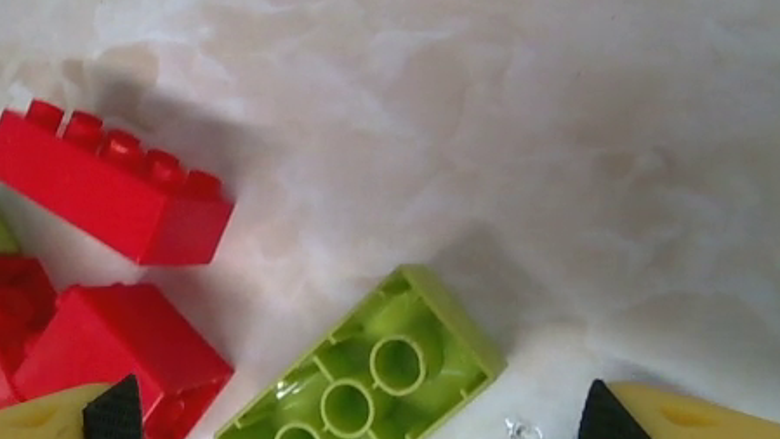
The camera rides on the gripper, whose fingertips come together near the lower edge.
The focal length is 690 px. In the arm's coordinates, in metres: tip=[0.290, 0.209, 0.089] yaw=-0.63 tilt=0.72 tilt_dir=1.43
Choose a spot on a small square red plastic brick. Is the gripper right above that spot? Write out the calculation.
Small square red plastic brick: pixel (108, 334)
Spot straight below the gripper: (466, 364)
Gap right in the image ~ -0.086 m
Gap up in the image ~ 0.006 m
Image right, in the arm's axes = (cos(yaw), sin(yaw)) = (cos(-0.63), sin(-0.63)) = (0.808, -0.589)
Image up, in the arm's axes = (-sin(yaw), cos(yaw)) = (0.589, 0.808)
Move = gap right * image right + gap up * image up = -0.086 * (0.808, -0.589) + 0.006 * (0.589, 0.808) = (-0.066, 0.056) m
New position = tip + move = (0.290, 0.209) + (-0.066, 0.056) = (0.224, 0.265) m
Length of the move = sqrt((-0.066)**2 + 0.056**2) = 0.087 m
Lined up (within 0.02 m)? 0.087 >= 0.02, so no
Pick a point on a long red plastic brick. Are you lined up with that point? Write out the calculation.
Long red plastic brick: pixel (158, 212)
Spot straight below the gripper: (466, 364)
Gap right in the image ~ -0.071 m
Gap up in the image ~ 0.036 m
Image right, in the arm's axes = (cos(yaw), sin(yaw)) = (cos(-0.63), sin(-0.63)) = (0.808, -0.589)
Image up, in the arm's axes = (-sin(yaw), cos(yaw)) = (0.589, 0.808)
Move = gap right * image right + gap up * image up = -0.071 * (0.808, -0.589) + 0.036 * (0.589, 0.808) = (-0.036, 0.071) m
New position = tip + move = (0.290, 0.209) + (-0.036, 0.071) = (0.254, 0.280) m
Length of the move = sqrt((-0.036)**2 + 0.071**2) = 0.080 m
Lined up (within 0.02 m)? 0.080 >= 0.02, so no
